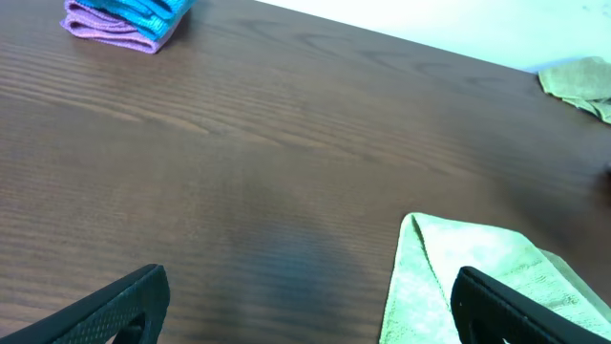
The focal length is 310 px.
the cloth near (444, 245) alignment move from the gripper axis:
12.5 centimetres right, 11.2 centimetres down
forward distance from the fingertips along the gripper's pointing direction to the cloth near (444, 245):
15.5 centimetres
